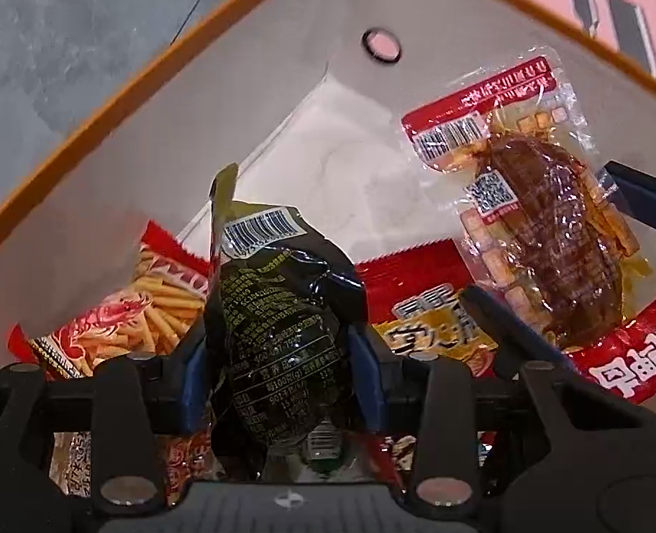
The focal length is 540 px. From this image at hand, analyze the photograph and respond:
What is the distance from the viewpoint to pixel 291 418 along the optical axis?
0.453 ft

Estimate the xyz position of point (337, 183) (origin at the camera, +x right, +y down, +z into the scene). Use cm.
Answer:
(0.5, -4.3, 27.5)

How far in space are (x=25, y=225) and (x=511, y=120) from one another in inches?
6.33

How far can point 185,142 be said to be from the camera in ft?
0.66

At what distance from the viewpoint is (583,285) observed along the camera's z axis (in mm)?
154

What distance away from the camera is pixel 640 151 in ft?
0.70

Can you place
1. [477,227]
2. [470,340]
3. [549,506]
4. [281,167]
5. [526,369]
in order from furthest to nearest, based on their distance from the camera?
[281,167], [470,340], [477,227], [526,369], [549,506]

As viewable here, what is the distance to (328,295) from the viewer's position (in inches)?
5.91

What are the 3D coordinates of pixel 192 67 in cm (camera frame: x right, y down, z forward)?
(-4.7, -6.9, 17.4)

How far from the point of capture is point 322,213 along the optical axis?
0.875ft

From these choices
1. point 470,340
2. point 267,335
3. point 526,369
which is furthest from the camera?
point 470,340

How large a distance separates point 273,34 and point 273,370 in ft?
0.48

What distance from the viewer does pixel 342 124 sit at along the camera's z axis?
29.0 centimetres

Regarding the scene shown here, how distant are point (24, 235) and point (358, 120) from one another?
199 millimetres

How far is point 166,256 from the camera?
19.3cm

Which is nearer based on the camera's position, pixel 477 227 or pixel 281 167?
pixel 477 227

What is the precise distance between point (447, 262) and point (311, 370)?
10.1 centimetres

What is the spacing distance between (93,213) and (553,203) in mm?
153

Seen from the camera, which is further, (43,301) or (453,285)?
(453,285)

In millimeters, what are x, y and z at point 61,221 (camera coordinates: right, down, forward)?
(-85, -13, 156)

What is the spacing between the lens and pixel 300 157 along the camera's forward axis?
0.912ft

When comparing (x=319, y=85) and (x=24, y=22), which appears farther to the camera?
(x=24, y=22)

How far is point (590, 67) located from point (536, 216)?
9.1cm
